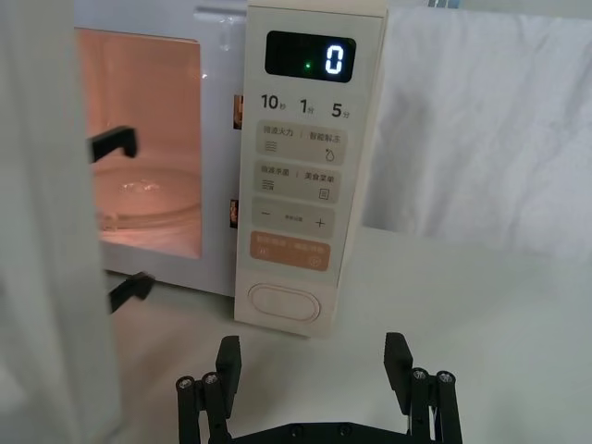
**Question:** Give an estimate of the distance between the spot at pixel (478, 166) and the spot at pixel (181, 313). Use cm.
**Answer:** 48.4 cm.

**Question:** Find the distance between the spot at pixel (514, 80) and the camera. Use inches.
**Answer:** 20.1 in.

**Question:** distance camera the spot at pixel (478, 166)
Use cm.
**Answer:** 56.2 cm.

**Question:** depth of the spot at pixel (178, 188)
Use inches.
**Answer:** 17.9 in.

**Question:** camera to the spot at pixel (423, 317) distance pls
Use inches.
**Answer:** 14.1 in.

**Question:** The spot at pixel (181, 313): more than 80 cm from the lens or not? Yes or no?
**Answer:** No.

